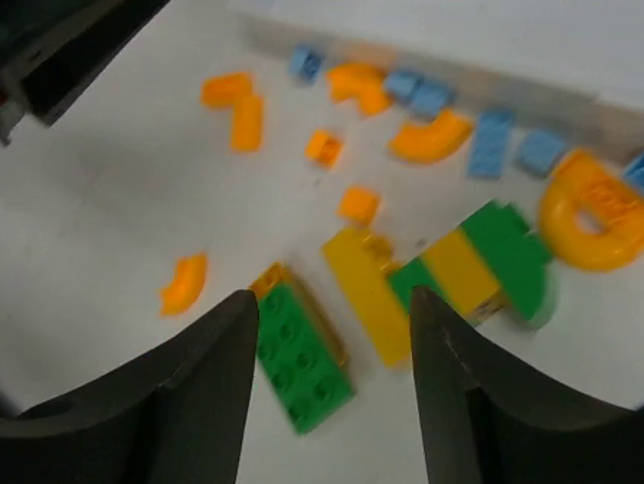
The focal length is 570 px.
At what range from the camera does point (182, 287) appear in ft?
1.087

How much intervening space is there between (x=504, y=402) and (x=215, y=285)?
0.269m

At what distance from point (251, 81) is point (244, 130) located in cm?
3.5

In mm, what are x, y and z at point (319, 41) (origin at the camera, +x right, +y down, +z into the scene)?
(-1, -106, 298)

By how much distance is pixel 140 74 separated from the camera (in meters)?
0.405

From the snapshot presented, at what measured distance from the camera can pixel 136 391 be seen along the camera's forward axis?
84mm

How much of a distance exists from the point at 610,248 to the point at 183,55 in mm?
295

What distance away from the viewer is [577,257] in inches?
9.02

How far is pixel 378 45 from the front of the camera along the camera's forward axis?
0.264 meters

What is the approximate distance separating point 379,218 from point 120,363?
18.8cm

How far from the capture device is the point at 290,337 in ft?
0.855

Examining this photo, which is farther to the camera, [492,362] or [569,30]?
[569,30]

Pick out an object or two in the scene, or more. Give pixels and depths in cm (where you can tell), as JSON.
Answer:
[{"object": "yellow brick", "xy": [369, 294], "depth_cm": 24.4}, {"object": "orange ring", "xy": [600, 211]}, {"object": "green brick", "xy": [303, 356], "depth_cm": 25.8}]

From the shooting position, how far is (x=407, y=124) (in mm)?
280

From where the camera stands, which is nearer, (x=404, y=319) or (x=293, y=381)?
(x=404, y=319)

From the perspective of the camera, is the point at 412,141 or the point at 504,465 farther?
the point at 412,141

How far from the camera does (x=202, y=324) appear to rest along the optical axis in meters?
0.117

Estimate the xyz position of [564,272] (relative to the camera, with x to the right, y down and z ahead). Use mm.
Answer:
(102, 13, 234)
